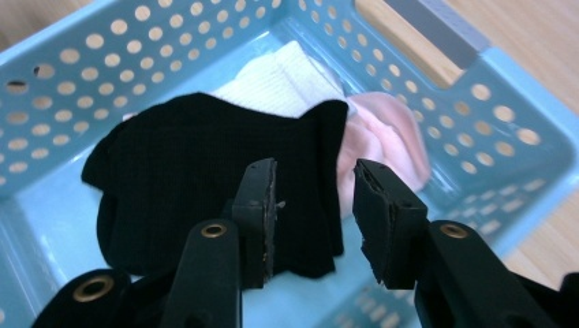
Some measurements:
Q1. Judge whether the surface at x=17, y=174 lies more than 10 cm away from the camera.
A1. yes

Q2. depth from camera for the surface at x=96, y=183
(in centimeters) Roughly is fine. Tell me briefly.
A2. 17 cm.

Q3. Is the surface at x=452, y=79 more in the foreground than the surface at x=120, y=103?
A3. yes

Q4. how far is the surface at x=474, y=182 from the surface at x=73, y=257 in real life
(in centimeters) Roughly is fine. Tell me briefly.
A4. About 26 cm.

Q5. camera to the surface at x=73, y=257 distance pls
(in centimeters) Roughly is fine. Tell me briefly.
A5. The depth is 19 cm.

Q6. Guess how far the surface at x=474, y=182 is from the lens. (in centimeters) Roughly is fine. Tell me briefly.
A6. The surface at x=474, y=182 sits about 18 cm away.

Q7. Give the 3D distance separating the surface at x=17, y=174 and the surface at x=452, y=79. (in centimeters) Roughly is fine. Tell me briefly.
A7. About 27 cm.

